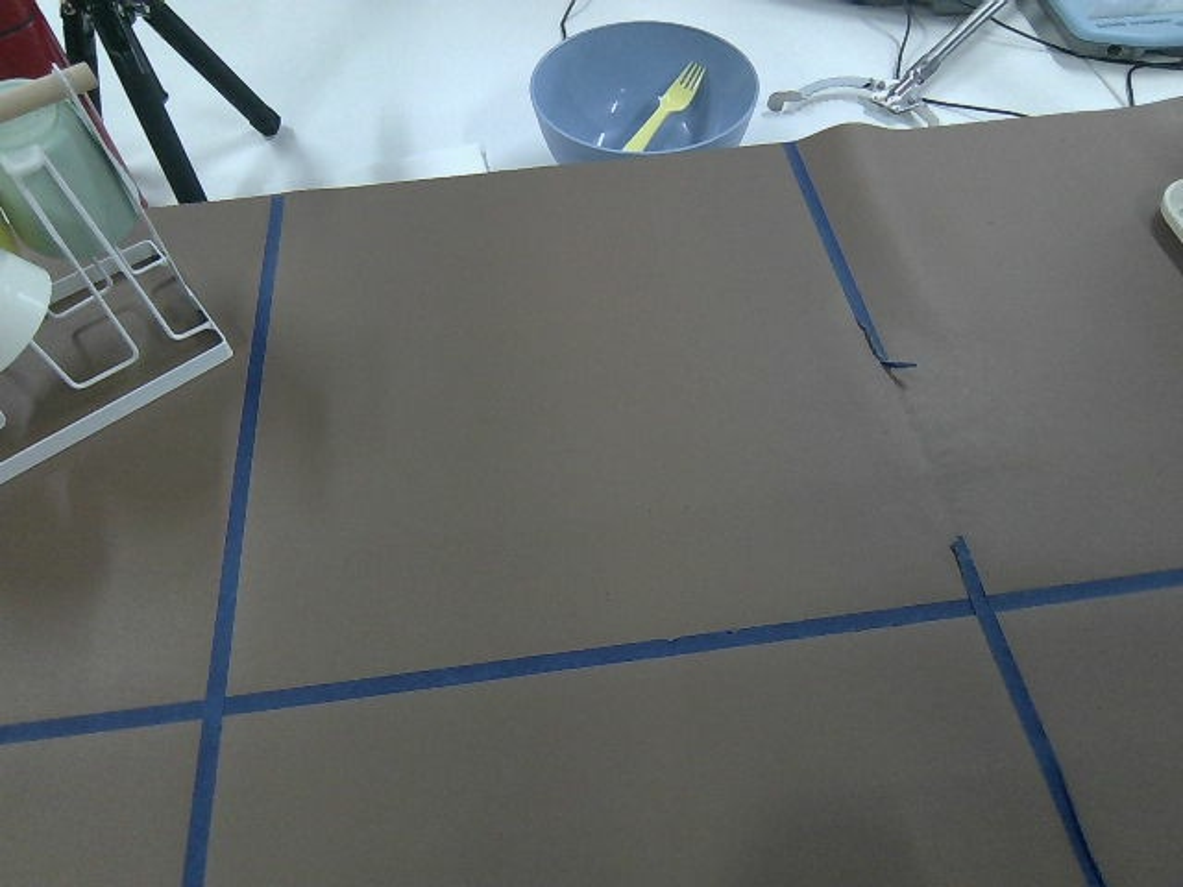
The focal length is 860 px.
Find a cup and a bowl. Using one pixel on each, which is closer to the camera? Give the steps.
Cup: at (50, 133), depth ≈ 45.2 cm
Bowl: at (597, 84), depth ≈ 78.7 cm
Compare the depths: 45.2 < 78.7
Answer: cup
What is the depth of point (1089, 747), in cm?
41.1
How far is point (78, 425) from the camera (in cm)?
52.4
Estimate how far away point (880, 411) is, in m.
0.527
